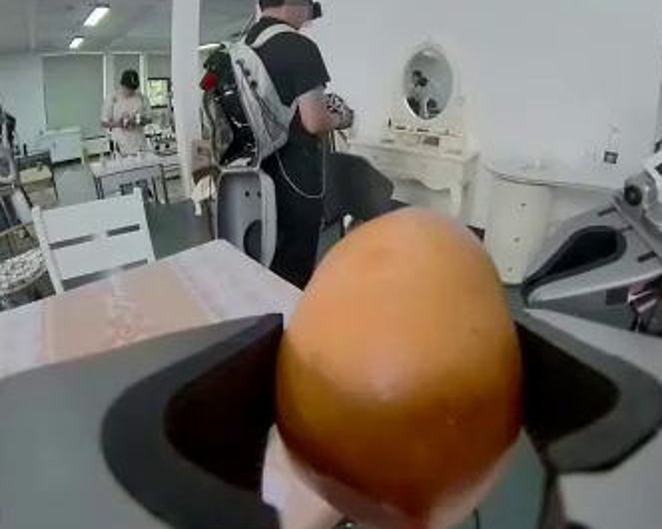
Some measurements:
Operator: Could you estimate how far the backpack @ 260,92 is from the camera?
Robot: 0.90 m.
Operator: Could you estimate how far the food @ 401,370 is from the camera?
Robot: 0.08 m.
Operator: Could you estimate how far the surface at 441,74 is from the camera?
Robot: 1.92 m.
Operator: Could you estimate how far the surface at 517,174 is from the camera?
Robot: 1.46 m.
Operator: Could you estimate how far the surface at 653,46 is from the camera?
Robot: 0.88 m.
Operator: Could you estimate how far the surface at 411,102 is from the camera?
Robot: 2.19 m.
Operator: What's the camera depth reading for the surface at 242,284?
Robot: 0.73 m.
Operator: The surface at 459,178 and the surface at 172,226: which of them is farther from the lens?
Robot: The surface at 172,226.
